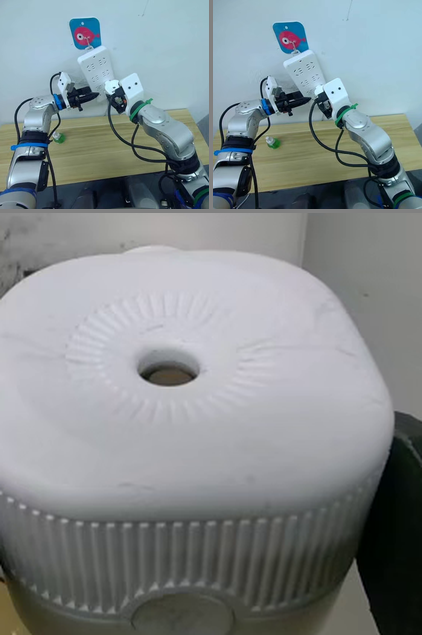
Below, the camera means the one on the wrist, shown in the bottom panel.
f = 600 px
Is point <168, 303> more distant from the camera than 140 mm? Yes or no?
No.
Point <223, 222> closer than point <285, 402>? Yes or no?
No.
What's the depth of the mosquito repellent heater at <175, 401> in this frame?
76 mm.
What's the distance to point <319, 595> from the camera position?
84 mm.
